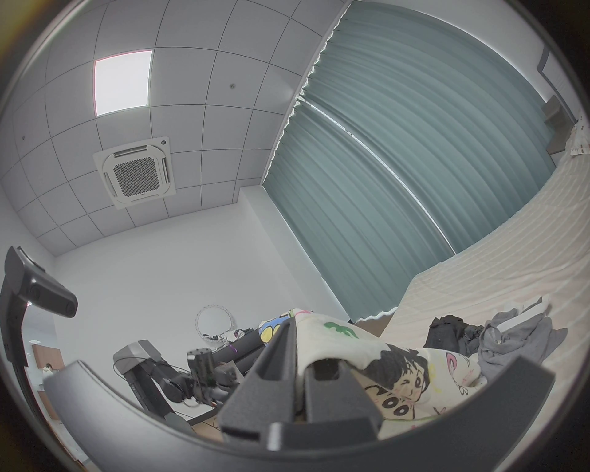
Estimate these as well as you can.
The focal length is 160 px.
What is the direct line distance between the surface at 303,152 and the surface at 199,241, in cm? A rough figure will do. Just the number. 206
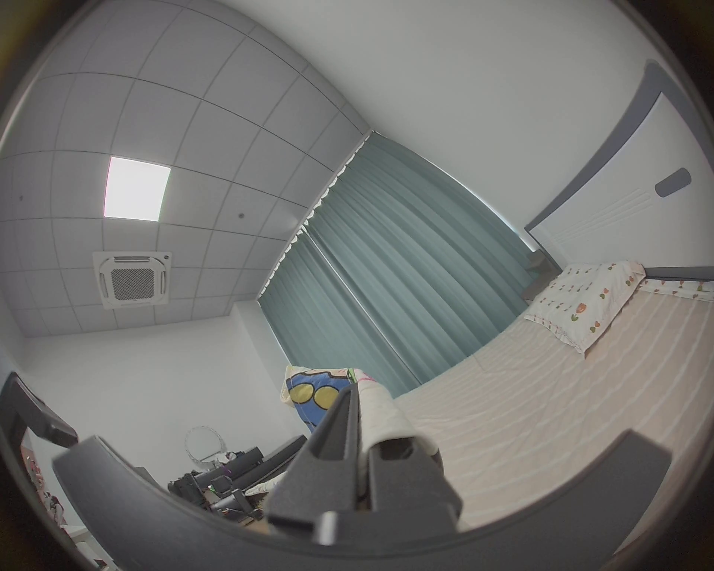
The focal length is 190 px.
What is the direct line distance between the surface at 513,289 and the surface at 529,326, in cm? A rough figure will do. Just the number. 65
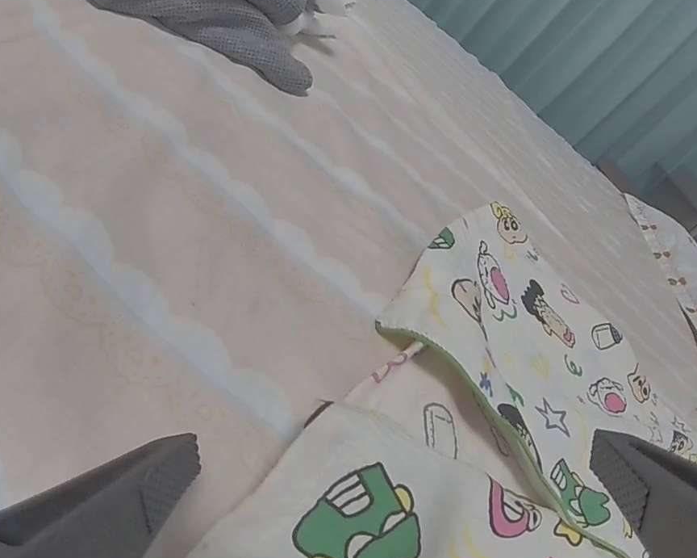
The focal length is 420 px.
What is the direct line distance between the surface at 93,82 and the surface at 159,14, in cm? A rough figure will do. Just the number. 9
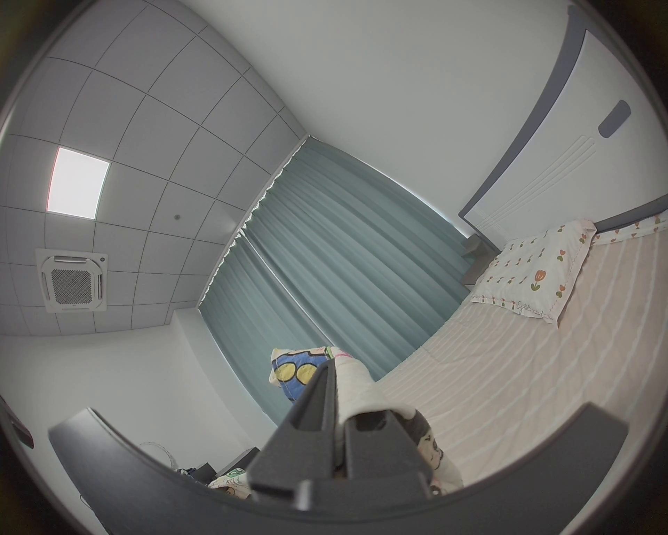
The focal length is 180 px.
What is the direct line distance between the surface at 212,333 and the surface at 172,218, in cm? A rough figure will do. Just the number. 194
